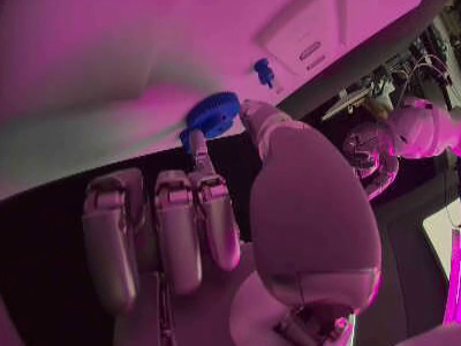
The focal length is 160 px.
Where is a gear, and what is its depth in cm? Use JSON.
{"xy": [212, 115], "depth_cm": 15.1}
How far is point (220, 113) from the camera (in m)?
0.152
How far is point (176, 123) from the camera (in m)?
0.153
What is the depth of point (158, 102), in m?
0.106
